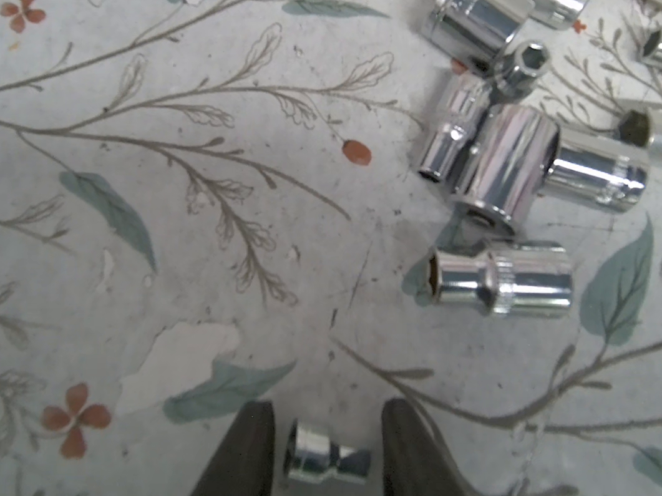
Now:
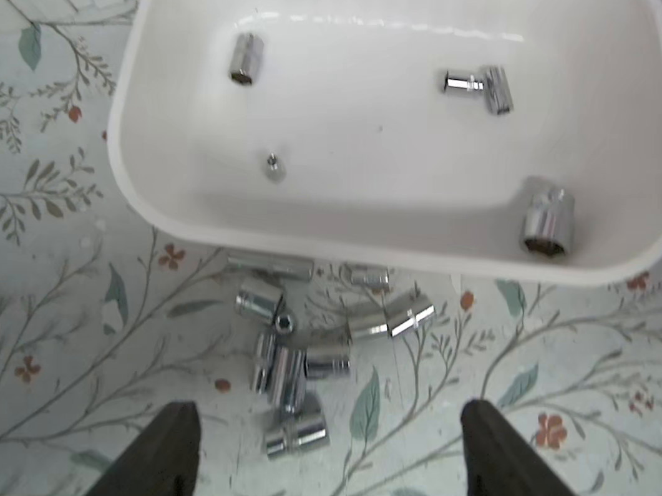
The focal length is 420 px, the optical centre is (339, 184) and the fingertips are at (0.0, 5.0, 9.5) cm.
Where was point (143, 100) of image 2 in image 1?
out of view
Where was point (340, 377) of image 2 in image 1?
[597, 207]
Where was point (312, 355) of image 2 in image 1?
[571, 140]
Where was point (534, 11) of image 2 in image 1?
out of view
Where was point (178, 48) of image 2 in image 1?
out of view
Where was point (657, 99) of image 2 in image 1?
out of view
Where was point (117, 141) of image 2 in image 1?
out of view
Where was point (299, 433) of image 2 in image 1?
[514, 273]
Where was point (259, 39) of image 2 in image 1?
out of view
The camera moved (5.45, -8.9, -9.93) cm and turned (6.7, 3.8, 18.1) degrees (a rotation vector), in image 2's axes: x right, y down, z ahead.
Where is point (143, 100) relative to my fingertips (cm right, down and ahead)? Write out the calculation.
Match in image 1: out of view, so can't triangulate
Depth ~ 19.4 cm
Right of the camera ~ -9.0 cm
Down from the camera ~ -3.7 cm
From the fingertips = (right, down, depth) - fingertips = (-9.0, -3.7, 19.4) - (0.0, 5.0, 9.5) = (-9.0, -8.7, 9.9) cm
Would closing now pinch that exact spot? no
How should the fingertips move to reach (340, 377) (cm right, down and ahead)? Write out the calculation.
Match in image 1: (597, 207)
Lens distortion: small
Corrected for the turn = (597, 207) rotated by (-6.7, -3.8, -18.1) degrees = (563, 179)
Parallax in x = 563 - 340 = 223 px
Pixels from centre = 563 - 339 = 224 px
Depth = (focal length * move right - pixels from centre * move ahead) / parallax = (420 * 5.45 - 224 * (-9.93)) / 223 = (2289 - (-2224.32)) / 223 = 4513.32 / 223 = 20.2 cm
Right of the camera ~ 0.1 cm
Down from the camera ~ 8.7 cm
From the fingertips = (right, down, depth) - fingertips = (0.1, 8.7, 20.2) - (0.0, 5.0, 9.5) = (0.1, 3.7, 10.7) cm
Would closing now pinch that exact spot? no
